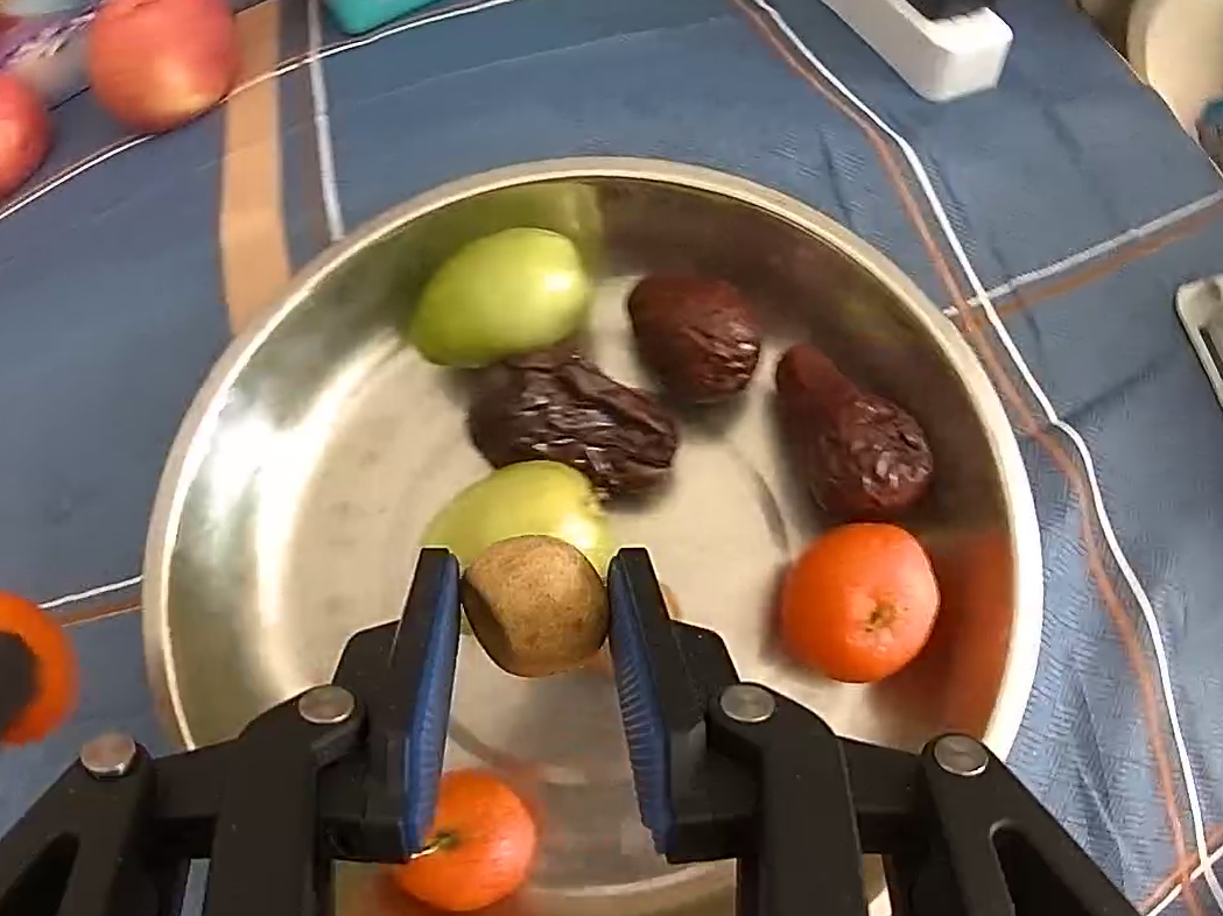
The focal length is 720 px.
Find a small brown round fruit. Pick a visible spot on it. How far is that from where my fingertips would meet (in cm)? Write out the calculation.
Where the fingertips would meet: pixel (531, 583), depth ≈ 12.9 cm
Small brown round fruit: pixel (531, 593), depth ≈ 10.9 cm
Ahead = object depth − fingertip depth = 10.9 − 12.9 = -2.0 cm
Right of the fingertips ≈ 0.0 cm
Down from the fingertips ≈ -0.4 cm
Straight-line distance = √(ahead² + right² + down²) = √((-2.0)² + 0.0² + (-0.4)²) = 2.0 cm
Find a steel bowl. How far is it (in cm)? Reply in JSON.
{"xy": [317, 451], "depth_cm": 20.8}
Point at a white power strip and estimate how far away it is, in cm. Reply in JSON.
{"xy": [951, 56], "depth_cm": 21.6}
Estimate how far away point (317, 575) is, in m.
0.20
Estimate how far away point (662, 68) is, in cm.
25.2
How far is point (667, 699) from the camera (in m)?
0.08
